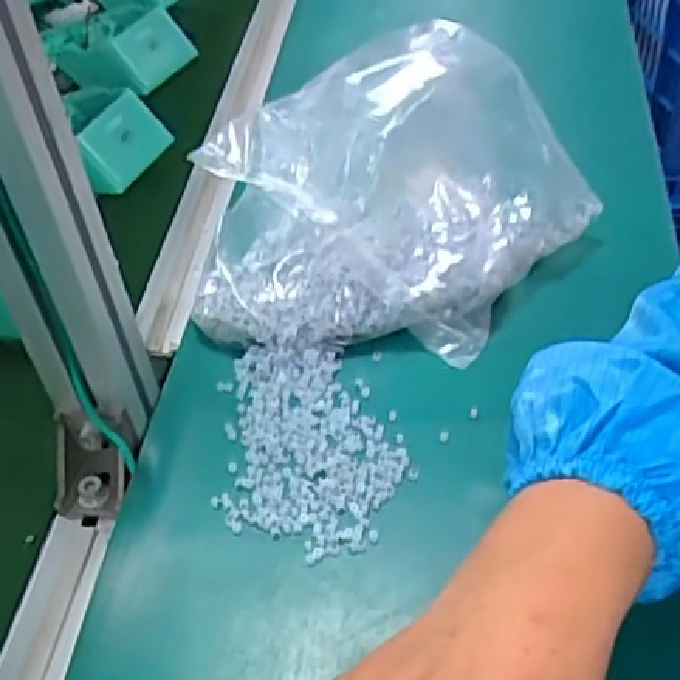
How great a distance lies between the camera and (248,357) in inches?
20.26

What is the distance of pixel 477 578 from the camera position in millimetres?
273

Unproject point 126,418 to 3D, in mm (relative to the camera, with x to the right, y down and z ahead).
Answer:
(-109, 41, 445)

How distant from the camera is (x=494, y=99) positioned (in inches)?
21.34

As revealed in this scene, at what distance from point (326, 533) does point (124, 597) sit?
102 millimetres

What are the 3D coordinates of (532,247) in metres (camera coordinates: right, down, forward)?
(0.118, -0.055, 0.550)

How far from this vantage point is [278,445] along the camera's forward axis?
1.519 feet

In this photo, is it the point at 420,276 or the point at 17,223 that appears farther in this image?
the point at 420,276

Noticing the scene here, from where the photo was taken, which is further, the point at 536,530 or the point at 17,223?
the point at 17,223

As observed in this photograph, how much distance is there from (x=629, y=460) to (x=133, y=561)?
0.804 feet

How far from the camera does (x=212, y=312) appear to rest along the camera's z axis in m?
0.518

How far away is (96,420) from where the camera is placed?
0.440 m

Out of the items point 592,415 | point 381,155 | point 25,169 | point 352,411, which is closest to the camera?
point 592,415

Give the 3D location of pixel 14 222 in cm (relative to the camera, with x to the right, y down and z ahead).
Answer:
(-13.4, -4.7, 37.2)

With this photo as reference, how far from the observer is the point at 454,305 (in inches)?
20.62

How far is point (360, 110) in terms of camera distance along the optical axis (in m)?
0.525

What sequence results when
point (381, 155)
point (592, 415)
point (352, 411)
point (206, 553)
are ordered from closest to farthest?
point (592, 415), point (206, 553), point (352, 411), point (381, 155)

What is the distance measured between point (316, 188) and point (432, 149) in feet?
0.256

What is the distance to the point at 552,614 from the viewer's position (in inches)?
10.16

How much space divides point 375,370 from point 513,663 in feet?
0.876

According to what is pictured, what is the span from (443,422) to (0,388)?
0.261 meters

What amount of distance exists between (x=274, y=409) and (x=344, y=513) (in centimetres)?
8.1

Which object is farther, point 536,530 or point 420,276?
point 420,276
